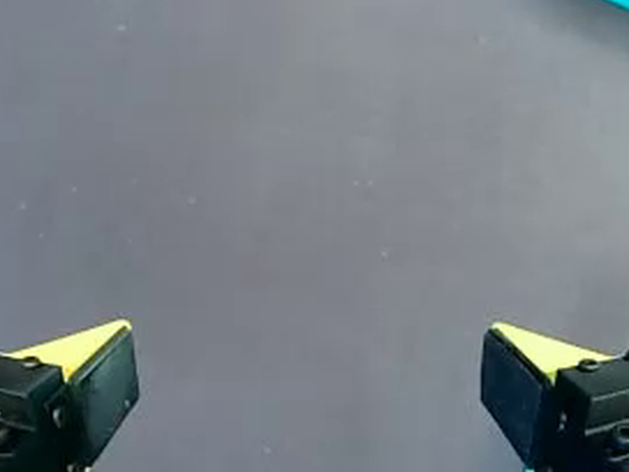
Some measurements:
Q1. What's the distance from my viewpoint to the point at (x=163, y=165) in centimetres?
A1. approximately 33.7 centimetres

Q2. i need the depth for the point at (x=327, y=172)
Give it in centimetres.
A2. approximately 35.7 centimetres

Q3. Estimate the distance between the camera and the point at (x=378, y=84). Give it in centimetres.
A3. approximately 37.4 centimetres

Q4. If I drew a straight line from the point at (x=516, y=200) to the point at (x=327, y=172), how long would it be in centimetres?
A4. approximately 16.2 centimetres

Q5. What depth would a depth sensor at the camera report for the point at (x=516, y=200) in centimetres?
A5. approximately 38.1 centimetres

Q6. Give the depth of the point at (x=239, y=153) relative to the camera. Give it in centimetres.
A6. approximately 34.8 centimetres

Q7. Distance, the point at (x=378, y=84) to the point at (x=163, y=165) in centimetres?
A7. approximately 18.0 centimetres

